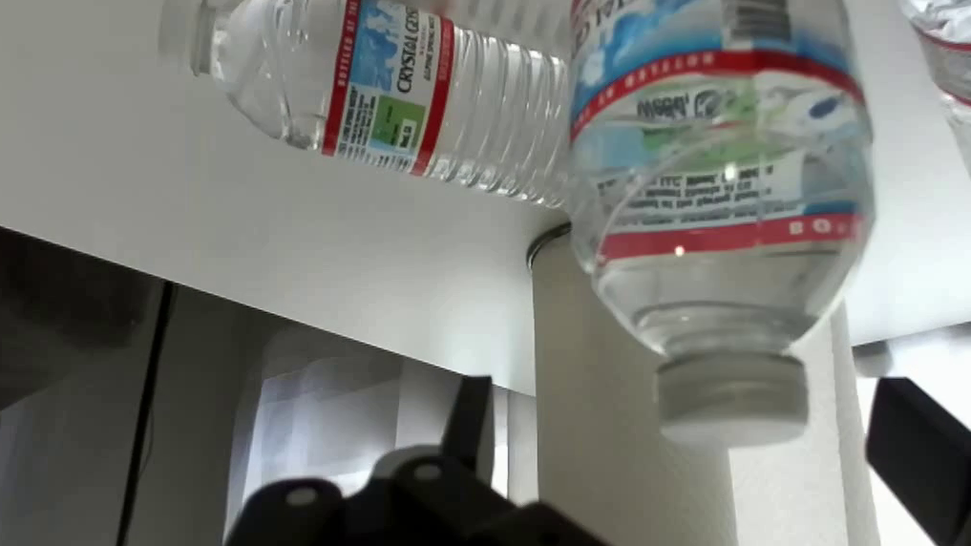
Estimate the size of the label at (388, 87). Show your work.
Real span ≈ 6.1 cm
Edge pixels: (373, 164), (405, 6)
Span in the image = √((405 − 373)² + (164 − 6)²) = 161 px
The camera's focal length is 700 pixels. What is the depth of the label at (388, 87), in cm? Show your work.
Depth = focal length × real span / span in the image = 700 × 6.1 / 161 = 26.5 cm
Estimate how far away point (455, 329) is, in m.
0.643
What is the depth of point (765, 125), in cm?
14.3
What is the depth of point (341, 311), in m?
0.596
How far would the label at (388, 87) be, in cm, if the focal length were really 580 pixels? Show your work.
Depth = focal length × real span / span in the image = 580 × 6.1 / 161 = 22.0 cm
